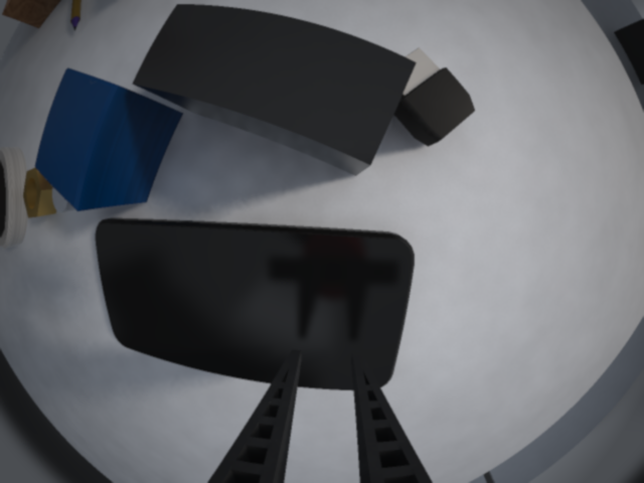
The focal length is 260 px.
depth to the nut @ <42, 195>:
0.092 meters.
nearest to cam (the spot at <54, 264>|the plug @ <432, 101>):
The plug @ <432, 101>.
the block @ <279, 79> depth value:
0.054 meters.
depth order the spot at <224, 392> vs the spot at <365, 271> - farther:
The spot at <224, 392>.
